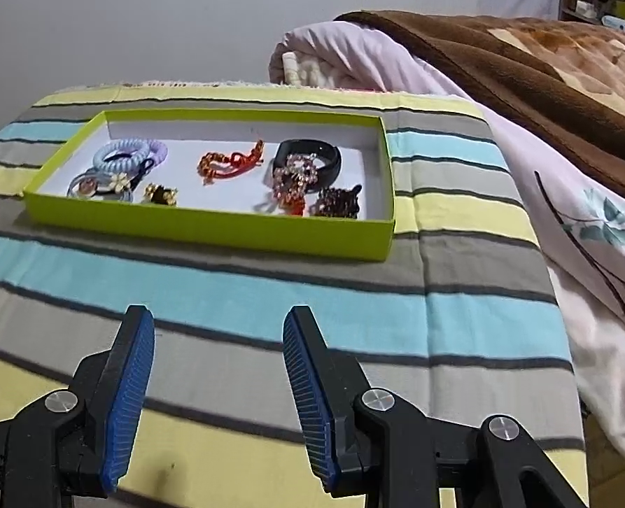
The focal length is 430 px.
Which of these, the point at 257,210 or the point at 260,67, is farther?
the point at 260,67

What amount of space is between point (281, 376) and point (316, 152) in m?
0.220

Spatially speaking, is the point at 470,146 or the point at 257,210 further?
the point at 470,146

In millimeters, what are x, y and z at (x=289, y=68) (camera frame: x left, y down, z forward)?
(33, -341, 745)

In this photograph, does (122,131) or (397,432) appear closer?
(397,432)

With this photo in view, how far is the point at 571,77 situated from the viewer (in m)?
0.640

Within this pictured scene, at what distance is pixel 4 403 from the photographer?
18.8 centimetres

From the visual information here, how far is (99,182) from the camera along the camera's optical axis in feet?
1.061

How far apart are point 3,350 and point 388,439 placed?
0.248 meters

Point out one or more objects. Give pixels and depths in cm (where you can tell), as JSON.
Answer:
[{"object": "sparkly red hairpin", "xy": [292, 179], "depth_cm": 31.8}, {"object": "black band", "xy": [322, 152]}, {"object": "red beaded bracelet", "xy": [231, 163]}, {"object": "small gold charm", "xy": [161, 194]}, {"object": "lime-green tray", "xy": [212, 226], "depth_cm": 27.8}]

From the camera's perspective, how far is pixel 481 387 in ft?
0.717

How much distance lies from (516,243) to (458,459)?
0.261 m

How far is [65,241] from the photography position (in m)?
0.288

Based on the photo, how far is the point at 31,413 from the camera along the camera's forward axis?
0.066 metres

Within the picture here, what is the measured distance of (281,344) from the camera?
23.9 centimetres

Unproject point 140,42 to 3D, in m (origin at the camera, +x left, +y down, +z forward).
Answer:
(0.529, -0.679, 1.175)

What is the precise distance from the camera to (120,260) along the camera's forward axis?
10.97 inches

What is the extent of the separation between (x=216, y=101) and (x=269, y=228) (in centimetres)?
26.4
